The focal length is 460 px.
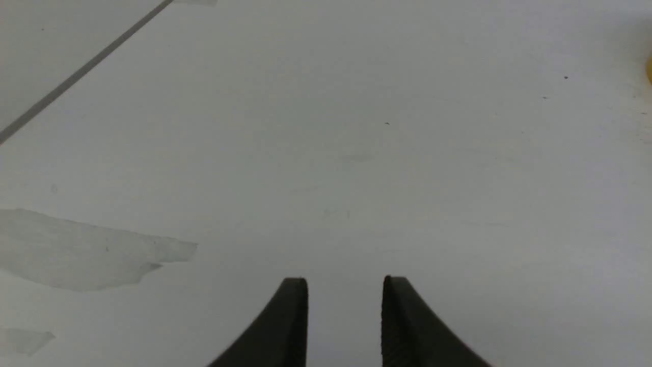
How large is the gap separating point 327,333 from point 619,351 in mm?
143

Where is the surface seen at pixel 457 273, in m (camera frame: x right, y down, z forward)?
(0.072, 0.047, 0.259)

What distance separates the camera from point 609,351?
226 mm

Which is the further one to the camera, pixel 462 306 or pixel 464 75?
pixel 464 75

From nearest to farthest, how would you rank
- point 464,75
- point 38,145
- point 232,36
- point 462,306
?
point 462,306 → point 38,145 → point 464,75 → point 232,36

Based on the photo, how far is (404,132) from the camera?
1.160 feet

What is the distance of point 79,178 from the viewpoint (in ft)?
1.01

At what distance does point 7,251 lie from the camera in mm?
263

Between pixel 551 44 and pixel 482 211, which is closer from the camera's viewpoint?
pixel 482 211

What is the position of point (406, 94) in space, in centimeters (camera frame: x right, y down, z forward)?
(6.7, -8.2, 39.4)

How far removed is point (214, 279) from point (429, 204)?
0.465ft

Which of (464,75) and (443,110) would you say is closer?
(443,110)

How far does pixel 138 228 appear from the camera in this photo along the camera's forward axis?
27.7 centimetres

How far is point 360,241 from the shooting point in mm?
273

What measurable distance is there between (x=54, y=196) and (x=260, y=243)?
0.14m

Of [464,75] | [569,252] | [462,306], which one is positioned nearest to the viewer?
[462,306]

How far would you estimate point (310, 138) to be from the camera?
0.34 m

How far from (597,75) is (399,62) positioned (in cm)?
18.1

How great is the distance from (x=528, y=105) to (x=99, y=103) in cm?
35.1

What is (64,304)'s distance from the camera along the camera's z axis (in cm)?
23.9

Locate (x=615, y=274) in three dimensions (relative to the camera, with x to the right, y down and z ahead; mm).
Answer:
(161, 48, 260)

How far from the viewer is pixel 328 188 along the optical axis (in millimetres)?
306

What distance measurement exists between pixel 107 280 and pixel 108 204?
0.198ft
